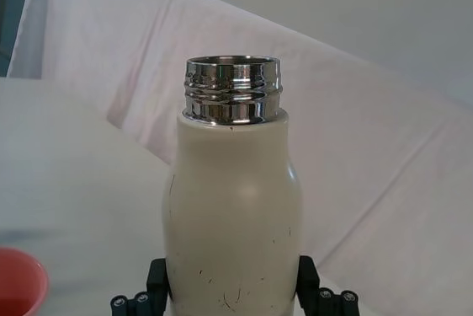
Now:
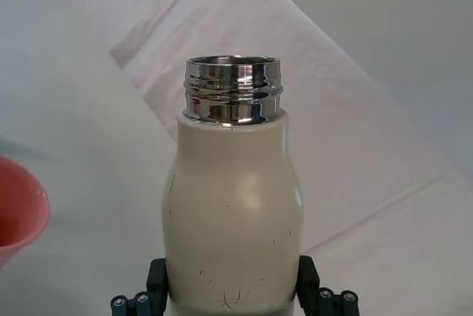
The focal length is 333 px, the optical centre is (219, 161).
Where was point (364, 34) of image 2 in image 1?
[328, 11]
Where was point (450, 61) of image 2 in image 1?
[422, 3]
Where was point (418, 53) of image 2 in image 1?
[387, 8]
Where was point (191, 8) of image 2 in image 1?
[160, 51]
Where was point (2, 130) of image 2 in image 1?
[16, 220]
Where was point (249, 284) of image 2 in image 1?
moved
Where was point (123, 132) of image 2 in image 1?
[131, 184]
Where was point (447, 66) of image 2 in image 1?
[421, 10]
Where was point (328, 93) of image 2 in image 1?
[307, 81]
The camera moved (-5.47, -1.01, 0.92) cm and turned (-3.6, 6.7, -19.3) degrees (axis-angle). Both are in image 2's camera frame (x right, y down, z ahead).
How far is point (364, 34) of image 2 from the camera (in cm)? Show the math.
In image 1: (328, 11)
Lens distortion: small
Corrected for the turn = (328, 11) rotated by (3.6, -6.7, 19.3) degrees = (335, 30)
Parallax in x = 335 - 364 = -29 px
Pixels from centre = 335 - 219 = 116 px
Depth = (focal length * move right - pixels from centre * move ahead) / parallax = (333 * (-5.47) - 116 * 0.92) / (-29) = (-1821.51 - 106.72) / (-29) = -1928.23 / (-29) = 66.5 cm
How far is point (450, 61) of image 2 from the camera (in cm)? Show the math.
In image 1: (422, 3)
Lens distortion: small
Corrected for the turn = (422, 3) rotated by (3.6, -6.7, 19.3) degrees = (418, 56)
Parallax in x = 418 - 450 = -32 px
Pixels from centre = 418 - 219 = 199 px
Depth = (focal length * move right - pixels from centre * move ahead) / parallax = (333 * (-5.47) - 199 * 0.92) / (-32) = (-1821.51 - 183.08) / (-32) = -2004.59 / (-32) = 62.6 cm
